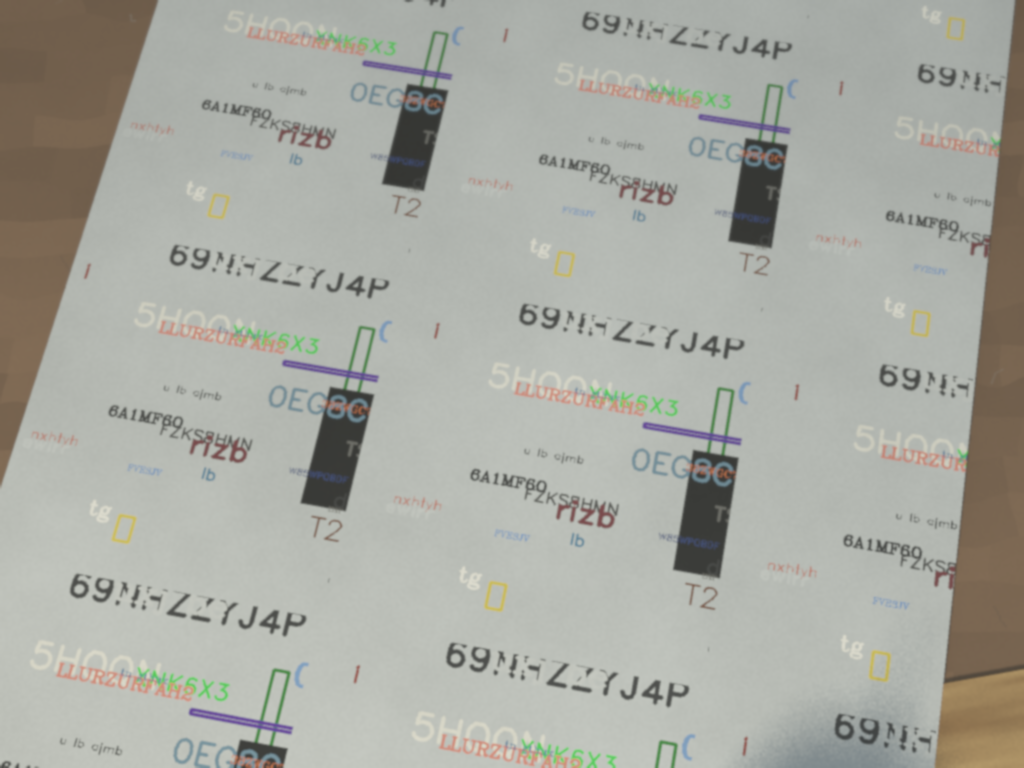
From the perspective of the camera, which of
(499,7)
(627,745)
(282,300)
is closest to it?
(627,745)

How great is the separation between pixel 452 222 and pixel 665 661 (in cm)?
11.8

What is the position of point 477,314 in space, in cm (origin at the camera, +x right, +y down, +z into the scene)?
(-0.8, -1.6, 46.9)

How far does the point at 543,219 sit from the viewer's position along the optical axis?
0.480m

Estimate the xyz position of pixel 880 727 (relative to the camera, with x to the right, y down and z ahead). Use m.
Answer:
(0.078, 0.072, 0.427)

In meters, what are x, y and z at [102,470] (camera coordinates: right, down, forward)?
(-0.091, 0.019, 0.453)

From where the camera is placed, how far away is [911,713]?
1.405 ft

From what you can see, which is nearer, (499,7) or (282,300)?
(282,300)

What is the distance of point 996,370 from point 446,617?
0.138 meters

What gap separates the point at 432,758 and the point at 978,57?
0.719ft

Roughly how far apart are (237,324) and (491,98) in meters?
0.085

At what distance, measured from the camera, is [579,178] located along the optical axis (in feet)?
1.590

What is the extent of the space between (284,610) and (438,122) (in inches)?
5.04

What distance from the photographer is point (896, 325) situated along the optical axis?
0.467 meters

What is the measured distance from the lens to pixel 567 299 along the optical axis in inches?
18.53

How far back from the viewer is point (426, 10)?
50.6 cm

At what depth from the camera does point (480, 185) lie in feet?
1.587

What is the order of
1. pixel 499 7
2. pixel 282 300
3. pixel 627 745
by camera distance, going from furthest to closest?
1. pixel 499 7
2. pixel 282 300
3. pixel 627 745

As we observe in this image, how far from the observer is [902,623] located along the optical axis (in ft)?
1.433

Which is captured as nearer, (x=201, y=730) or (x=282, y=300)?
(x=201, y=730)

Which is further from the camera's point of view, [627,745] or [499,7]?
[499,7]

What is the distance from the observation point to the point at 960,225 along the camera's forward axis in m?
0.479

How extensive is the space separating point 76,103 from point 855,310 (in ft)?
0.638
